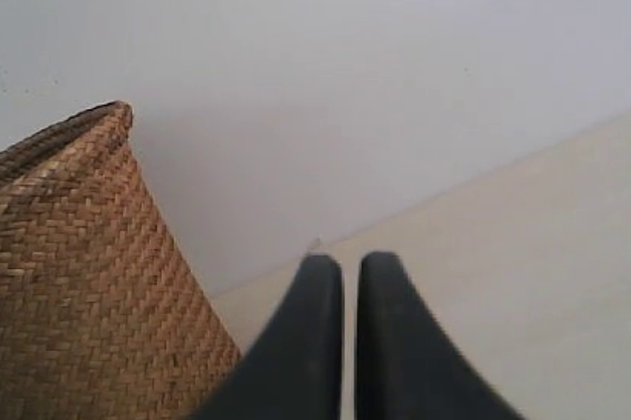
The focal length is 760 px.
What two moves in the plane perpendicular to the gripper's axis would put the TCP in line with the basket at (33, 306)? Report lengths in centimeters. Left by 19.4 cm, down by 21.3 cm
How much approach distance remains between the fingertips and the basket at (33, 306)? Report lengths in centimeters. 30.3 cm
